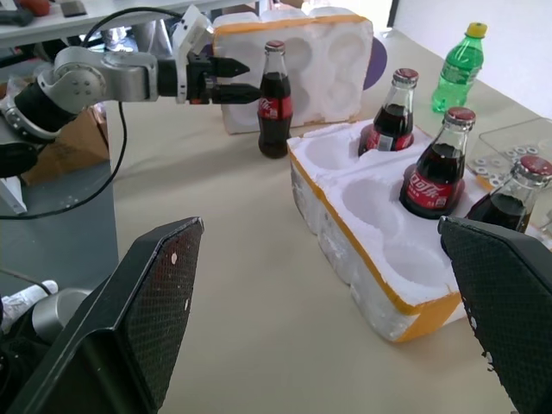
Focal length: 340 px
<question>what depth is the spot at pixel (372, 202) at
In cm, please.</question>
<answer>38.0</answer>
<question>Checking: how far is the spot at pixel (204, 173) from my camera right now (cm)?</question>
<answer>53.4</answer>
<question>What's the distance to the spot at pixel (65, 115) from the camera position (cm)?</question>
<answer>41.4</answer>
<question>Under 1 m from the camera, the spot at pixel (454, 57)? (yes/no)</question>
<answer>yes</answer>
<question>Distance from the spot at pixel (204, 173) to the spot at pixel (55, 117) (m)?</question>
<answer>0.209</answer>
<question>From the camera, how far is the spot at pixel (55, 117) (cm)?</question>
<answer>41.1</answer>
